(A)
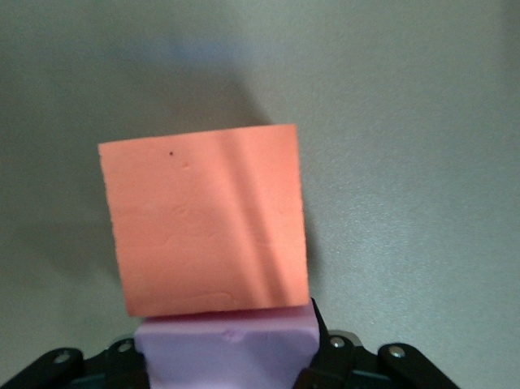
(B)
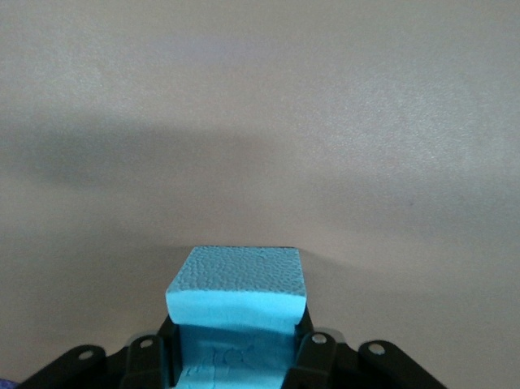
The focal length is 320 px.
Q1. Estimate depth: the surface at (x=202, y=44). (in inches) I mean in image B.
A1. About 6.4 inches.

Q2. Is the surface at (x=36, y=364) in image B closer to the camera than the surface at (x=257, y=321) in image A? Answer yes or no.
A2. No.

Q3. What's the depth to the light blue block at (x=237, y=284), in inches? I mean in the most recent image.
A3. About 5.2 inches.

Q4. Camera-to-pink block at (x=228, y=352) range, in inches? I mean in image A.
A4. About 4.0 inches.

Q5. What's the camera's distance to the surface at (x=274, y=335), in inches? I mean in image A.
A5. About 4.0 inches.

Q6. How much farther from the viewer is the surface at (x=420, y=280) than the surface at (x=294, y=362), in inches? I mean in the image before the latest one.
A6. About 2.5 inches.

